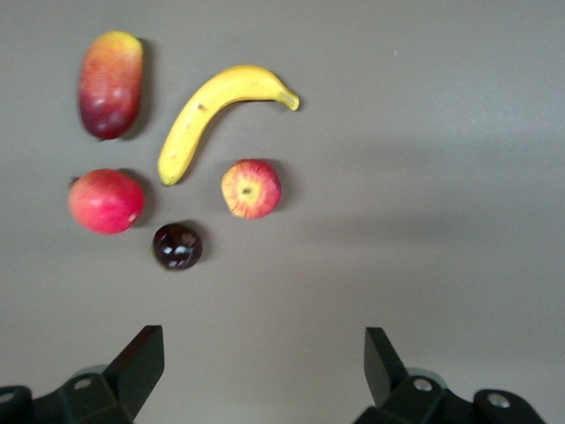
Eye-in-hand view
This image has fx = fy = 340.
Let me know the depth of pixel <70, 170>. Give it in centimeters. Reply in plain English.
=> Roughly 44.2 centimetres.
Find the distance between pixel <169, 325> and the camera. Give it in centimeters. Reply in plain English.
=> It's about 48.5 centimetres away.
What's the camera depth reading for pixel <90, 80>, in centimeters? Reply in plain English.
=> Estimated at 36.6 centimetres.
